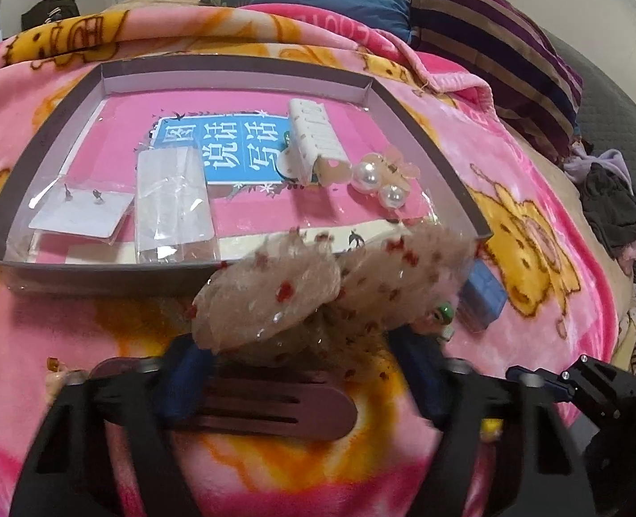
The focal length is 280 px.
What depth does the camera see the point at (423, 201) at? Report lengths in centimeters.
Answer: Around 21.2 cm
What depth does the camera see the point at (403, 439) at? Report lengths in centimeters.
Answer: Around 11.5 cm
What depth does the camera see the point at (192, 198) at? Report lengths in centimeters.
Answer: Around 12.3 cm
What depth does the camera see the point at (263, 299) at? Report lengths in centimeters.
Answer: Around 7.2 cm
What depth does the camera see the point at (164, 389) at? Report lengths in centimeters.
Answer: Around 6.6 cm
What depth does the camera see the point at (537, 212) at? Report lengths in centimeters.
Answer: Around 29.7 cm
From the camera, how far is the point at (143, 193)? Report lengths in centimeters.
Answer: Around 11.8 cm
